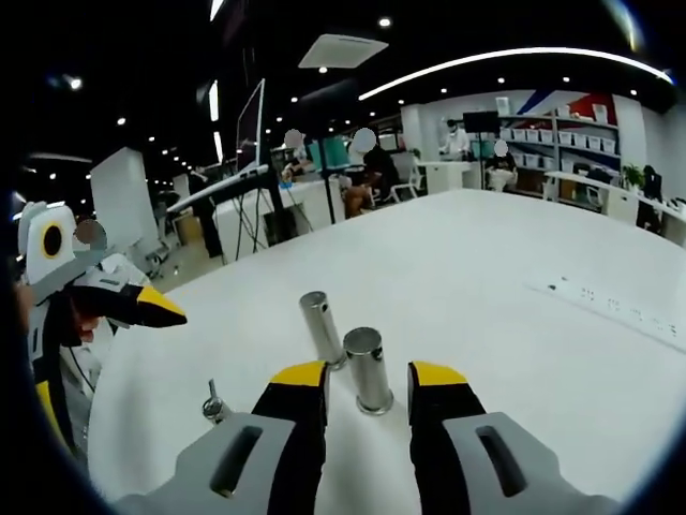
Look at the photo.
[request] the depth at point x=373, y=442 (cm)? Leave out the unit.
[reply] 10.6
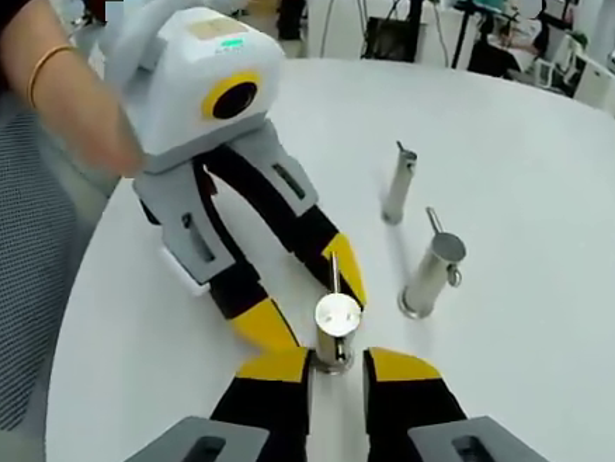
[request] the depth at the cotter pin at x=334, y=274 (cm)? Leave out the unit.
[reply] 16.0
